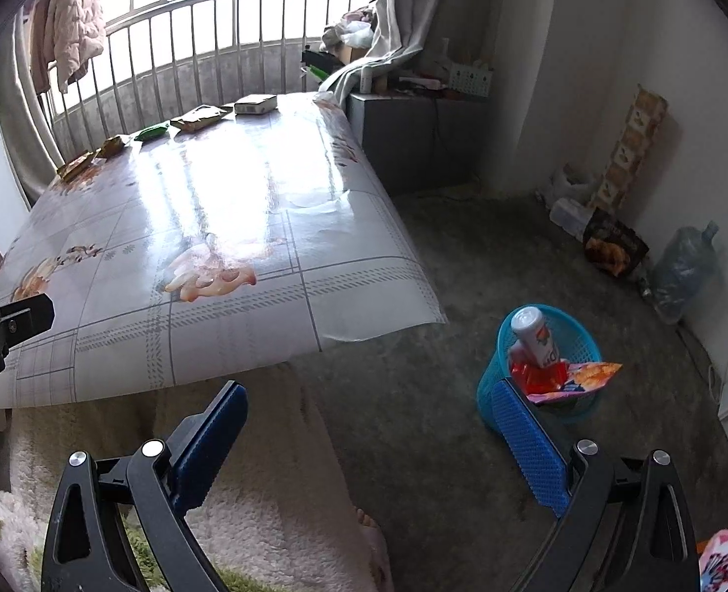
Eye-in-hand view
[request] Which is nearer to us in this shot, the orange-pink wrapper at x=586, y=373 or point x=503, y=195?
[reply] The orange-pink wrapper at x=586, y=373
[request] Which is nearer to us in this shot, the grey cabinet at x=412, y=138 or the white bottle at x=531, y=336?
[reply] The white bottle
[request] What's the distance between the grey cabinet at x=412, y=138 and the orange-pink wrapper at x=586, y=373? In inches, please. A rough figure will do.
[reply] ~36 inches
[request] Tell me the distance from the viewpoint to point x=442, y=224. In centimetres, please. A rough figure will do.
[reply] ~107 centimetres
